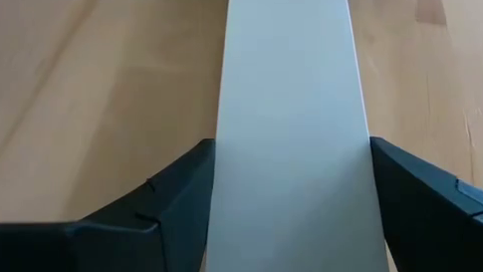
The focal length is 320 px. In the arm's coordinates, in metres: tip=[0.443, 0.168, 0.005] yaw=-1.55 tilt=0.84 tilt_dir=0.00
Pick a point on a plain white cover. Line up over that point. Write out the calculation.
Plain white cover: at (292, 93)
Going straight down, the gripper lands at: (303, 155)
Gap right in the picture ≈ -0.004 m
Gap up in the picture ≈ 0.021 m
Picture right, in the arm's axes = (cos(yaw), sin(yaw)) = (cos(-1.55), sin(-1.55)) = (0.021, -1.000)
Picture up, in the arm's axes = (-sin(yaw), cos(yaw)) = (1.000, 0.021)
Move = gap right × picture right + gap up × picture up = -0.004 × (0.021, -1.000) + 0.021 × (1.000, 0.021) = (0.021, 0.004) m
New position = tip + move = (0.443, 0.168) + (0.021, 0.004) = (0.464, 0.172) m
Length of the move = √(0.021² + 0.004²) = 0.021 m
Already lined up (within 0.02 m)? 0.021 ≥ 0.02, so no
